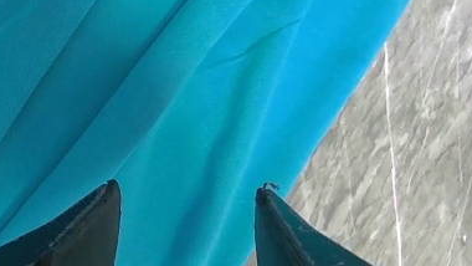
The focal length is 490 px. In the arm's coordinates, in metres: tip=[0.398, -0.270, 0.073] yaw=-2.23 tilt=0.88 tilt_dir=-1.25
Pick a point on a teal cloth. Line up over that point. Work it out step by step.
Teal cloth: pixel (51, 18)
Where the gripper would land: (118, 164)
Error right in the picture ≈ -0.024 m
Error up in the picture ≈ 0.055 m
Picture right, in the arm's axes = (cos(yaw), sin(yaw)) = (cos(-2.23), sin(-2.23)) = (-0.612, -0.790)
Picture up, in the arm's axes = (-sin(yaw), cos(yaw)) = (0.790, -0.612)
Move = error right × picture right + error up × picture up = -0.024 × (-0.612, -0.790) + 0.055 × (0.790, -0.612) = (0.058, -0.015) m
Target = tip + move = (0.398, -0.270) + (0.058, -0.015) = (0.456, -0.285) m
Length of the move = √(0.058² + (-0.015)²) = 0.060 m
Already lined up (within 0.02 m)? 0.060 ≥ 0.02, so no
